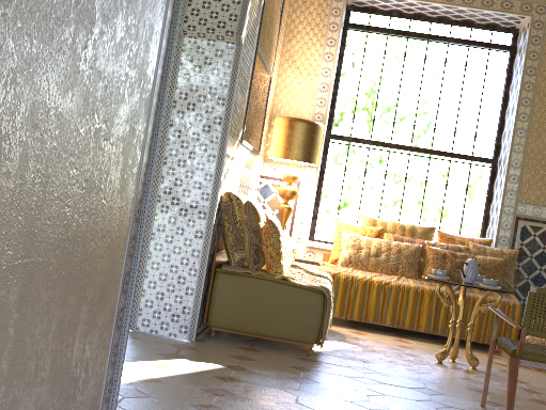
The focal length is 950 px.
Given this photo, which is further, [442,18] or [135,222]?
[442,18]

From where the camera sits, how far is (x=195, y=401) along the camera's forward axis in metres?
7.01

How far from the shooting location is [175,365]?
8.29 m

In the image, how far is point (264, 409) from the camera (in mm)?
7152

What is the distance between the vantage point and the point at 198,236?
9.72 metres

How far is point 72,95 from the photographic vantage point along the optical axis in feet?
14.1

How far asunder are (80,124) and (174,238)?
528 centimetres

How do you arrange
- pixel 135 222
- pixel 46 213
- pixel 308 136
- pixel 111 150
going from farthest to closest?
pixel 308 136
pixel 135 222
pixel 111 150
pixel 46 213

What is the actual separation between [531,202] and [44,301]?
11.2m

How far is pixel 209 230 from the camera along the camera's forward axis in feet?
31.8

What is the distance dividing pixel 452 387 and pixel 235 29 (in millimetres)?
4237

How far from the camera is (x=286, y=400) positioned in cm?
762

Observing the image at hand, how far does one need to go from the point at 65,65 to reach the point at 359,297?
9.54 metres

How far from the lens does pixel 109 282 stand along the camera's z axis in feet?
18.6

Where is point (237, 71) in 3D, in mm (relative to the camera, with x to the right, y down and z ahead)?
(-364, -1378, 9685)

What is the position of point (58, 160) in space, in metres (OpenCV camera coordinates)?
(-0.97, -0.20, 4.26)

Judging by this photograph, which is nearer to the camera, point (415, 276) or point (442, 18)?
point (415, 276)

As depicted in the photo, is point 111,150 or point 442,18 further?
point 442,18

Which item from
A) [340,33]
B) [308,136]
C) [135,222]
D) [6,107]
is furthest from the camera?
[340,33]

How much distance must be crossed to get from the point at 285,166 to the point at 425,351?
3.99 meters

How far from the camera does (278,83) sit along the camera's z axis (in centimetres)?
1470

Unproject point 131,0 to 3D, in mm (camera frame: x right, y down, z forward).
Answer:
(-766, -1110, 5090)

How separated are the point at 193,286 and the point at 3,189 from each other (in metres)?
6.16
